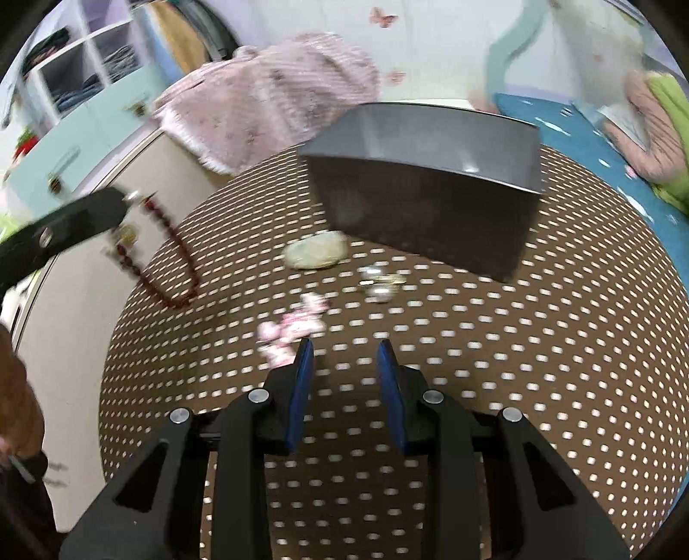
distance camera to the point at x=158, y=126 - 70.7 centimeters
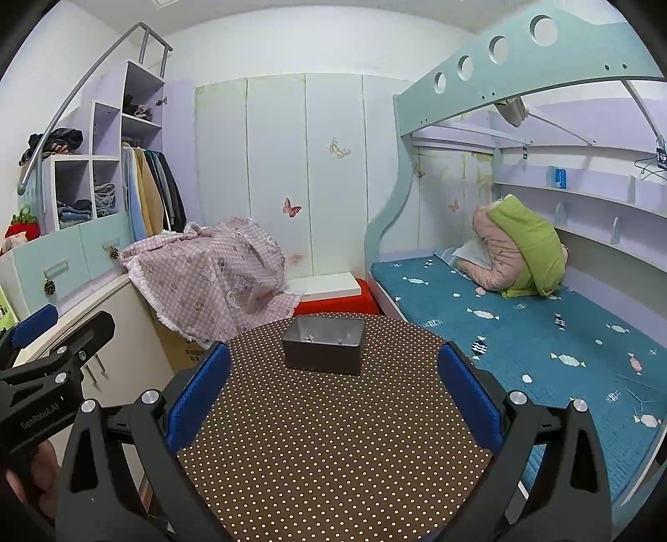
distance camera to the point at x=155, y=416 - 5.7 centimeters
